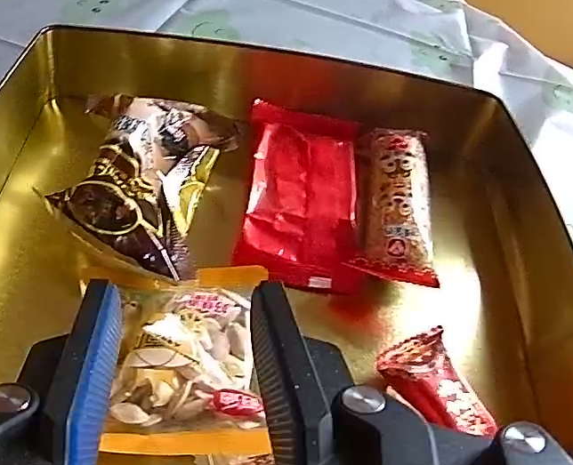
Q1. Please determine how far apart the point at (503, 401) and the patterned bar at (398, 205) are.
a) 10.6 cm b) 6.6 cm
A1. a)

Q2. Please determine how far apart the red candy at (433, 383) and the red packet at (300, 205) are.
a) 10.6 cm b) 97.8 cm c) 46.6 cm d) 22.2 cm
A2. a)

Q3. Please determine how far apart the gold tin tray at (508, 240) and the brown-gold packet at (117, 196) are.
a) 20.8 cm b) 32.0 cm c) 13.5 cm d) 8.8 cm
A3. a)

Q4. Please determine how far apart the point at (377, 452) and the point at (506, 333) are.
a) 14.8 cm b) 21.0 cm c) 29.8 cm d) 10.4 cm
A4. b)

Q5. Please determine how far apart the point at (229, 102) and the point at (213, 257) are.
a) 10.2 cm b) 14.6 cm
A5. a)

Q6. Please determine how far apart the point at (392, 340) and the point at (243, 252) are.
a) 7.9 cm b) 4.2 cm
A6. a)

